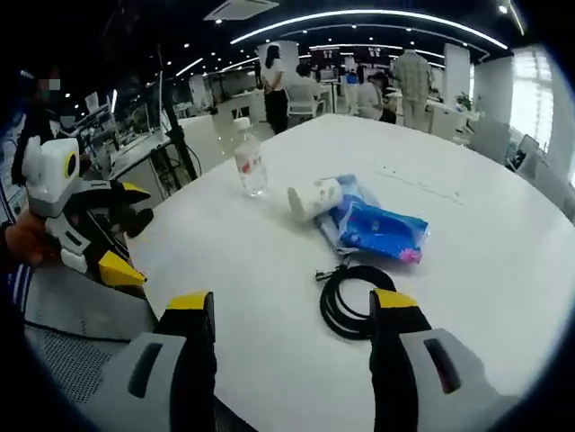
### What depth would a depth sensor at the camera report for the point at (432, 237)?
The point at (432, 237) sits about 28.1 cm away.

### How far is it from the point at (380, 171) over to the point at (386, 107)?
About 244.3 cm, straight-line.

### Of the point at (380, 171) and the point at (386, 107), which sits deeper in the scene?
I'd go with the point at (386, 107).

### What's the distance from my viewpoint to the point at (398, 104)?
233.2 cm, roughly.

